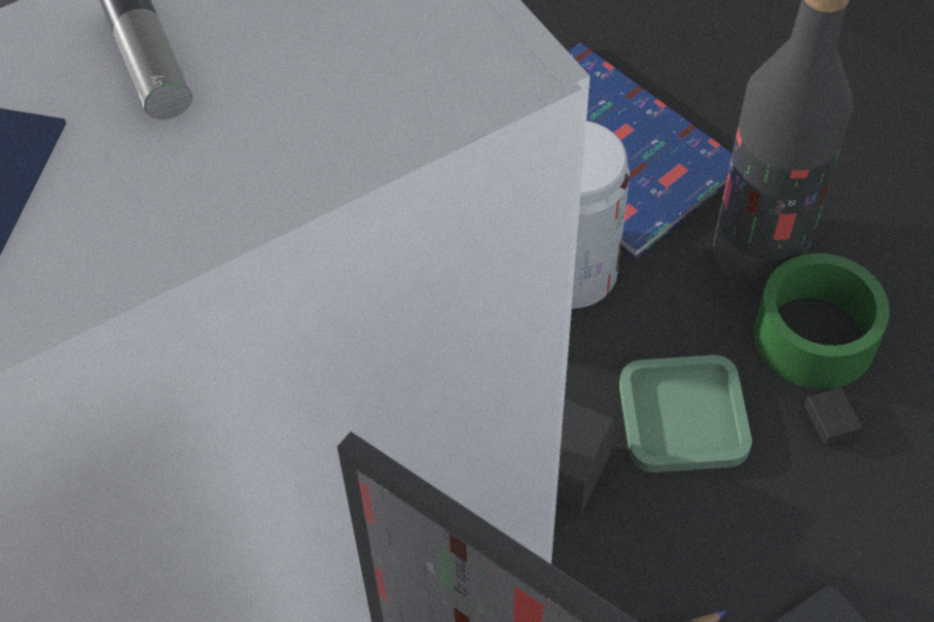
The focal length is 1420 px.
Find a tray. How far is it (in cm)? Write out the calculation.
Pixel: (684, 413)
Edges: (625, 417), (744, 409)
Apparent size = sqrt((744 - 625)**2 + (417 - 409)**2) = 119 px
Real size ~ 9.1 cm
Distance = focal length * real size / apparent size = 1420 * 9.1 / 119 = 108.6 cm
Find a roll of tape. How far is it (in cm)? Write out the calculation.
Pixel: (834, 289)
Edges: (799, 385), (842, 258)
Apparent size = sqrt((842 - 799)**2 + (385 - 258)**2) = 134 px
Real size ~ 10.5 cm
Distance = focal length * real size / apparent size = 1420 * 10.5 / 134 = 111.3 cm
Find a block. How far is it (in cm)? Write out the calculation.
Pixel: (833, 416)
Edges: (821, 393), (845, 440)
Apparent size = sqrt((845 - 821)**2 + (440 - 393)**2) = 53 px
Real size ~ 4.0 cm
Distance = focal length * real size / apparent size = 1420 * 4.0 / 53 = 107.2 cm
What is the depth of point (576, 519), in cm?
103.7
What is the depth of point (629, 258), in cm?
116.6
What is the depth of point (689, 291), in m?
1.147
